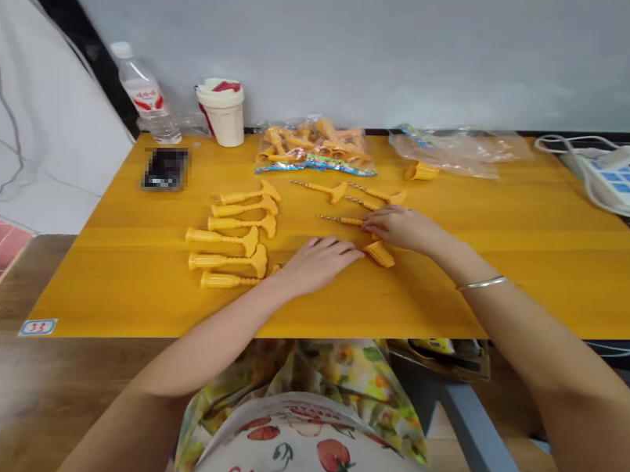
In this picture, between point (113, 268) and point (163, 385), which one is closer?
point (163, 385)

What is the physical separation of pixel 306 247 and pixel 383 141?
1.577ft

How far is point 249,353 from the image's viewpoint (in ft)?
1.588

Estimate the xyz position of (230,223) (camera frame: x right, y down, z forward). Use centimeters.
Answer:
(-14.9, -2.9, 41.5)

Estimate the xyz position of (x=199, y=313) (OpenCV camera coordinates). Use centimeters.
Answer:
(-16.6, 14.8, 33.6)

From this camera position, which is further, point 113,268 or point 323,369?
point 323,369

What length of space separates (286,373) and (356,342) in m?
0.162

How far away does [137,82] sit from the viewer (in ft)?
1.300

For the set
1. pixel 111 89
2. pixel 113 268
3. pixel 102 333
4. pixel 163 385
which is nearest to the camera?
pixel 163 385

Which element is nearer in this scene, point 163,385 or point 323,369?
point 163,385

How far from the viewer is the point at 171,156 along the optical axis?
60.4 centimetres

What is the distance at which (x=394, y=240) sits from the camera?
379 millimetres

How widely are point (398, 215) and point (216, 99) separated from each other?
427 mm

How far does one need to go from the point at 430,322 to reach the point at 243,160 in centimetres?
54.1

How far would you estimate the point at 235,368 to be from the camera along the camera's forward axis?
1.495 ft

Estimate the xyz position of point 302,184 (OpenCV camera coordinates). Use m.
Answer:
(-0.027, -0.139, 0.501)

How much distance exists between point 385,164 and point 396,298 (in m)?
0.389

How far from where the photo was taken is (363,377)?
0.489 m

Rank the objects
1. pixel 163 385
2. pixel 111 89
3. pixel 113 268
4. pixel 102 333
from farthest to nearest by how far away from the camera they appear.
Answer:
1. pixel 111 89
2. pixel 113 268
3. pixel 102 333
4. pixel 163 385

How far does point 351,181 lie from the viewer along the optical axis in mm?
518

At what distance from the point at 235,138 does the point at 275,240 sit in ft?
1.111

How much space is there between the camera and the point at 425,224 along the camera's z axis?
1.200 feet

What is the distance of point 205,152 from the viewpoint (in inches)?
21.40
